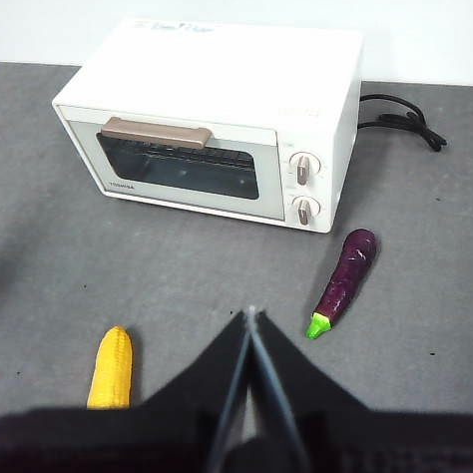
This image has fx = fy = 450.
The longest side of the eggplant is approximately 6 inches.
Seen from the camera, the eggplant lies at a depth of 23 inches.
